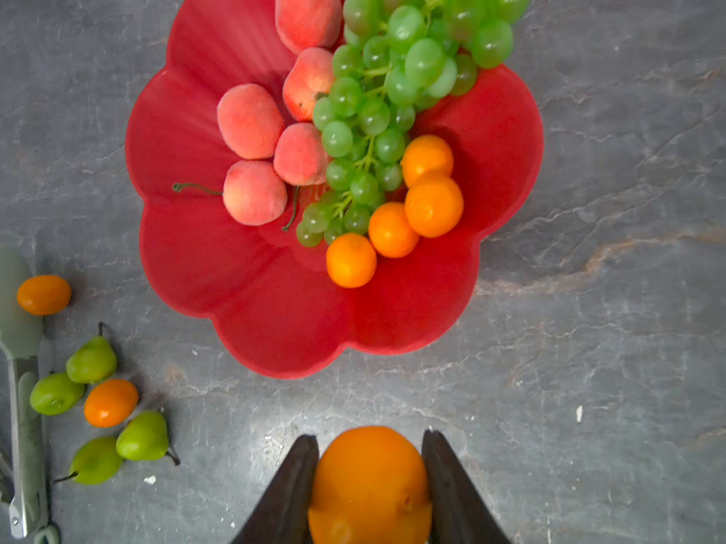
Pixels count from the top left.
The horizontal offset in the image from the tool tip to the red scalloped fruit bowl @ column 271, row 309 is 6.6 centimeters left.
Measured from the camera, the red scalloped fruit bowl @ column 271, row 309 is 20.2 centimeters away.
